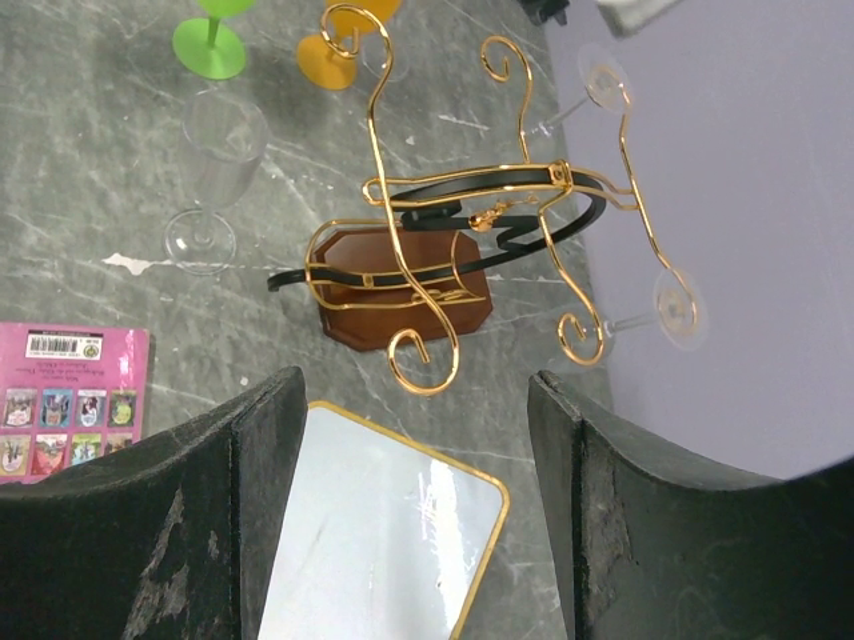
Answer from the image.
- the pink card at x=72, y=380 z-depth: 43.6 cm
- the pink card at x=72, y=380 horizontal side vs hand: Left
